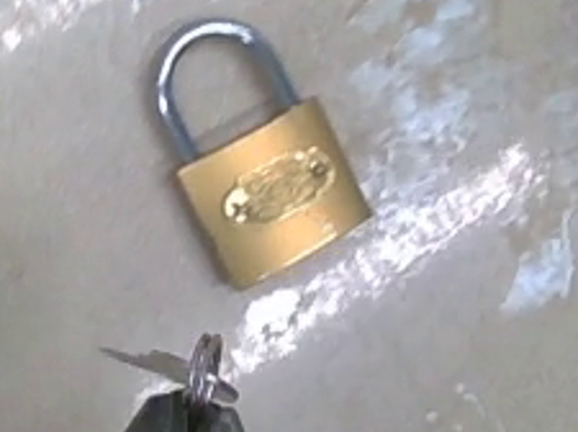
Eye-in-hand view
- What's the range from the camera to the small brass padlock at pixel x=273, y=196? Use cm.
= 22.3
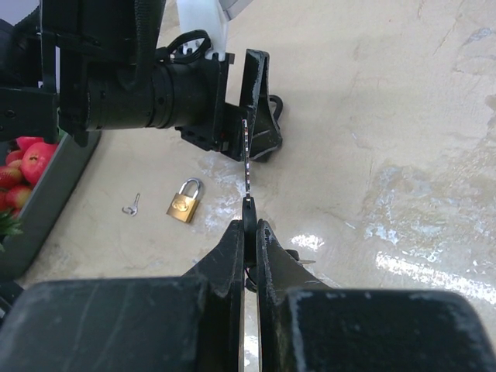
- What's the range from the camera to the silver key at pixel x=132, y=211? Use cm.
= 43.9
